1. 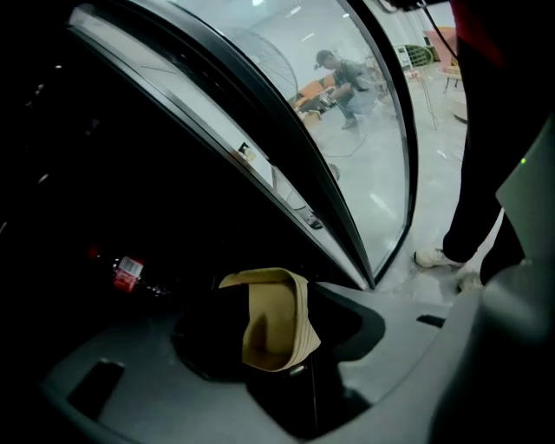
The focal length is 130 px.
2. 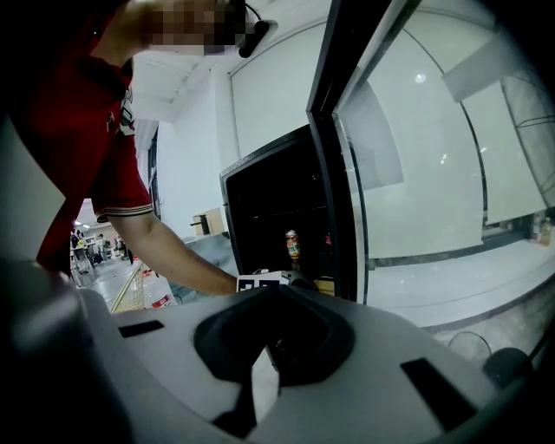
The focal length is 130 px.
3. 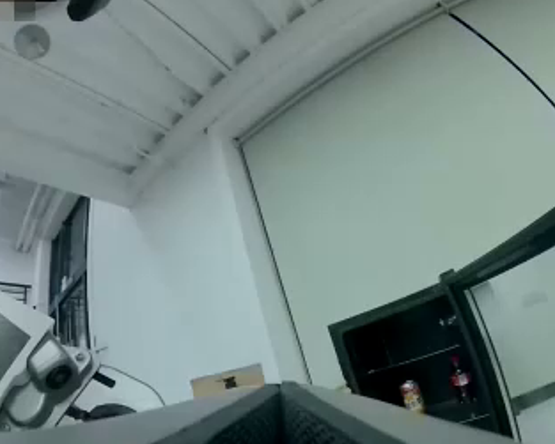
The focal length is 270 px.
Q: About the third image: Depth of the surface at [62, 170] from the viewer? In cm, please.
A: About 201.1 cm.
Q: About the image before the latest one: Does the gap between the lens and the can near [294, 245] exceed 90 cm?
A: No.
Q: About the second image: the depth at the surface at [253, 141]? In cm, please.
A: About 104.8 cm.
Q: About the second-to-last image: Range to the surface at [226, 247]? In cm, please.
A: About 96.9 cm.
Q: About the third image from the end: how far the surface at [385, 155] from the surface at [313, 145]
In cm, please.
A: About 121.6 cm.
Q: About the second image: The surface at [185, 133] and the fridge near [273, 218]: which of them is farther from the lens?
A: The surface at [185, 133].
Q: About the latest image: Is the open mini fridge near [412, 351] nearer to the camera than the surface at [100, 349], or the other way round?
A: The open mini fridge near [412, 351].
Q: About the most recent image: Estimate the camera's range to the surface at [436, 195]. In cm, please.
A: About 122.8 cm.
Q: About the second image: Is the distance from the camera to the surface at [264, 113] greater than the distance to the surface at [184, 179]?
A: No.
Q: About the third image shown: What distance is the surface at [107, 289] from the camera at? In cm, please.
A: About 250.5 cm.
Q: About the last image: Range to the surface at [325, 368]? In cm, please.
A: About 130.9 cm.
